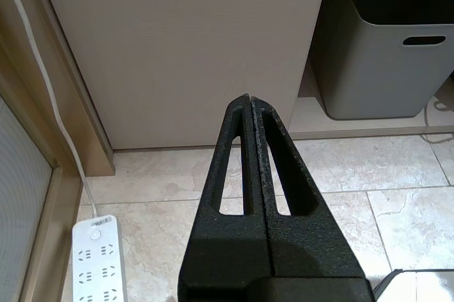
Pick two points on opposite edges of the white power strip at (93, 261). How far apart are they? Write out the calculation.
True span ≈ 9.5 cm
Opposite edges: (72, 261), (121, 261)
Span in the image = 121 − 72 = 49 px
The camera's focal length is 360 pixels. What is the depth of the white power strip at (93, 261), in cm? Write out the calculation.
Depth = focal length × true span / span in the image = 360 × 9.5 / 49 = 69.8 cm
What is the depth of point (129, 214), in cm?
76.5
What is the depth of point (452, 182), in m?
0.809
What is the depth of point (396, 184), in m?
0.808
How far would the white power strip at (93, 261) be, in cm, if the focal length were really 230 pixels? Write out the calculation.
Depth = focal length × true span / span in the image = 230 × 9.5 / 49 = 44.6 cm
